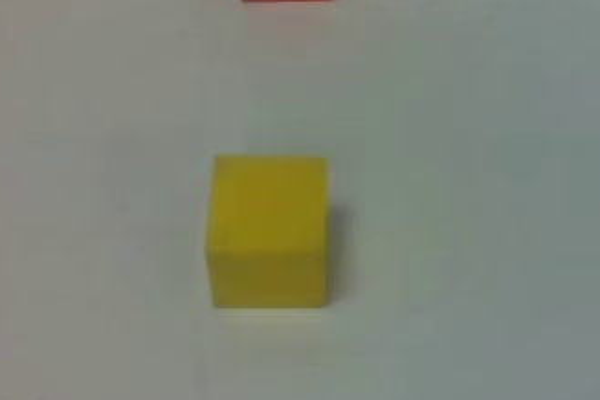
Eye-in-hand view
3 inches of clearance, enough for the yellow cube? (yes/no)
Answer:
yes
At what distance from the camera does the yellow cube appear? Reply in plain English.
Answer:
15.3 inches, roughly.
